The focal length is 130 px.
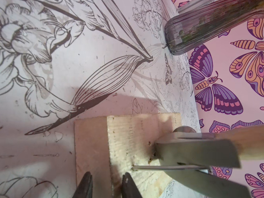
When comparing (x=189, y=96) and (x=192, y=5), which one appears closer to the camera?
(x=189, y=96)

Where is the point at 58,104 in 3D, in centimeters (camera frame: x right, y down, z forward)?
(-6.2, 0.5, 10.3)

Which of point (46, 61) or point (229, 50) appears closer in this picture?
point (46, 61)

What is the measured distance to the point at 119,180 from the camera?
9.3 cm

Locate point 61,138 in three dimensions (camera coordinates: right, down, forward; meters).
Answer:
(-0.058, 0.030, 0.101)

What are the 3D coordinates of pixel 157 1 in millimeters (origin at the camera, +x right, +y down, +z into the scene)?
(69, -262, 416)

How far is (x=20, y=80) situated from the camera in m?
0.082

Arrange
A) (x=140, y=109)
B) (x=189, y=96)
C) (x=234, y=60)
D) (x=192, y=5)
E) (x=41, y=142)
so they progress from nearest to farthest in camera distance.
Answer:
(x=41, y=142) < (x=140, y=109) < (x=189, y=96) < (x=234, y=60) < (x=192, y=5)

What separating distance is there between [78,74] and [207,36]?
39.5 cm

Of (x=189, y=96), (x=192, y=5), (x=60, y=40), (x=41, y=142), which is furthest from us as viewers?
(x=192, y=5)

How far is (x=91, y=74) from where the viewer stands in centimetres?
14.2

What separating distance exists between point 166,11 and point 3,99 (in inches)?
20.99

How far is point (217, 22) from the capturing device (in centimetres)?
38.3

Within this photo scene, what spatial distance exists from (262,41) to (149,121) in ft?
2.314

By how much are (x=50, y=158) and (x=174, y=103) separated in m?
0.353

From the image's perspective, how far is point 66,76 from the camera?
0.114 meters

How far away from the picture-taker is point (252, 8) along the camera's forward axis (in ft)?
1.154

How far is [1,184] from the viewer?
0.211 ft

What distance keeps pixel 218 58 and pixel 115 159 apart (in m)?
0.743

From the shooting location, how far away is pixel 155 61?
0.320 m

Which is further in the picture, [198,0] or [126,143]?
[198,0]

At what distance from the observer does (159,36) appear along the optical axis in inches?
14.82

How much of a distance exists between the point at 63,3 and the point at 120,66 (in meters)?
0.095
